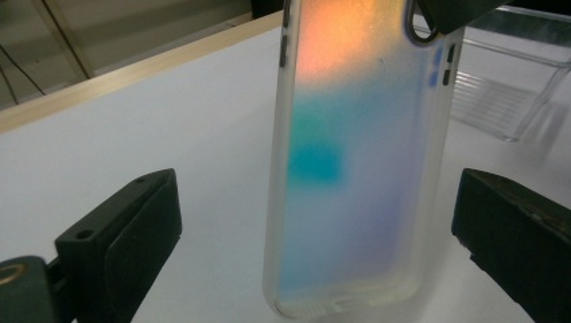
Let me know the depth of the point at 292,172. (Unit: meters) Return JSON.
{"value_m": 0.118}
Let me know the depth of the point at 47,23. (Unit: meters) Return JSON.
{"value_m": 1.104}
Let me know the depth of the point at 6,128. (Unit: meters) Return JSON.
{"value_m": 0.330}
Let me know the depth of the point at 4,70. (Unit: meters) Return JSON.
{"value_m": 1.058}
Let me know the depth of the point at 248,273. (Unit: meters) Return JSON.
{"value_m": 0.180}
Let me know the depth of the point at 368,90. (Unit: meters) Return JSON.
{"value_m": 0.122}
